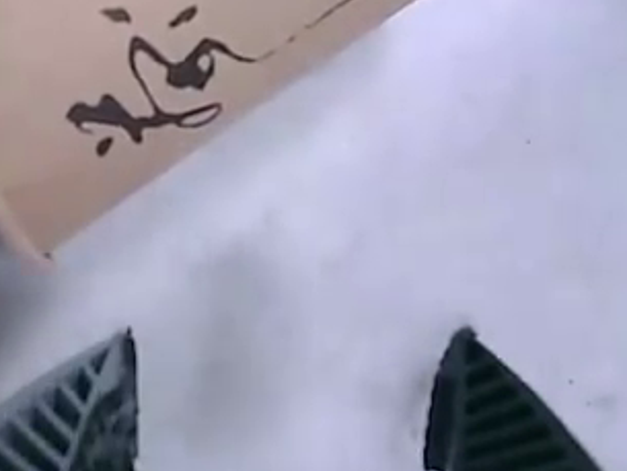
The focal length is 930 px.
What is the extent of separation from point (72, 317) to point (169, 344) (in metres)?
0.020

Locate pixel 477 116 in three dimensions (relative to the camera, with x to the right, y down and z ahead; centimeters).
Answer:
(2.9, -2.1, 17.2)

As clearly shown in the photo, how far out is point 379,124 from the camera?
17.3 centimetres

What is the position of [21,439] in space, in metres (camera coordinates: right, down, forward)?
(-0.033, 0.023, 0.102)

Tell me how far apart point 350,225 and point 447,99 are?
0.095 ft

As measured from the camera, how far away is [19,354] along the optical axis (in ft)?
0.566

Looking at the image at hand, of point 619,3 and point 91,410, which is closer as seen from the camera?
point 91,410

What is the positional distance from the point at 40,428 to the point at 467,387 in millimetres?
52

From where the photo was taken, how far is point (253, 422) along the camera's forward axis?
165 millimetres

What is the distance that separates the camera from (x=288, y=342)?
167mm

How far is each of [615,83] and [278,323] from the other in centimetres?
7.2

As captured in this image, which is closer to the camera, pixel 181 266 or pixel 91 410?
pixel 91 410

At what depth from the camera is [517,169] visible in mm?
169

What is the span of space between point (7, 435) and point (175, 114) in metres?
0.051

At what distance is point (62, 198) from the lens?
0.410 ft

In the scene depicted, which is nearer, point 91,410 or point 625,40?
point 91,410

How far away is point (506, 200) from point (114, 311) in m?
0.074

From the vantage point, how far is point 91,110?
12.0 centimetres

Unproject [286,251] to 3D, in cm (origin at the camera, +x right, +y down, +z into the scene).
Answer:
(-0.5, 0.3, 17.1)

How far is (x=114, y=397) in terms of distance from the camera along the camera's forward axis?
0.114 meters

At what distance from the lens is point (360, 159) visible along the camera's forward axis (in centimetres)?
17.2
